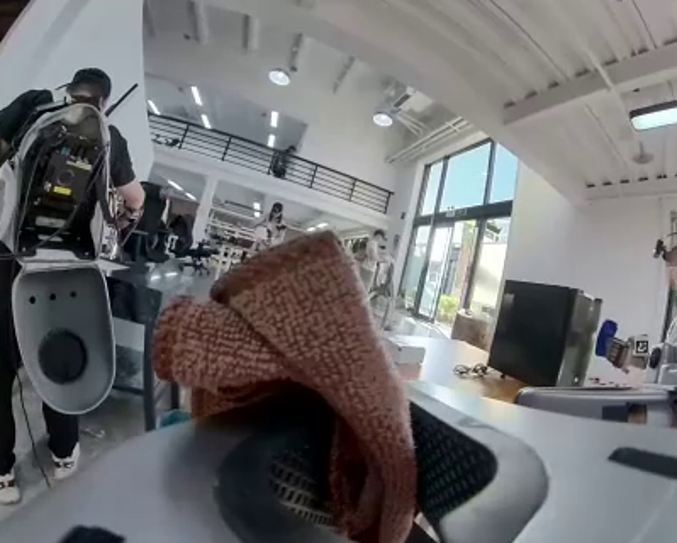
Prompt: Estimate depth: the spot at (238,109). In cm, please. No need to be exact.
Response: Somewhere near 561 centimetres.

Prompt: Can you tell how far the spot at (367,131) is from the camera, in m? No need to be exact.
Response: It's roughly 6.71 metres from the lens.

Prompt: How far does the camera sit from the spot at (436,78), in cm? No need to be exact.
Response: Around 160 centimetres.

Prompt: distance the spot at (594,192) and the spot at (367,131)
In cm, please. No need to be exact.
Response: It comes to 589 centimetres.

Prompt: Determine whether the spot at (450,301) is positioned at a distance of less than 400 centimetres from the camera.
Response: No.

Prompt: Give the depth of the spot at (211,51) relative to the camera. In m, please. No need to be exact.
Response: Roughly 4.46 metres.

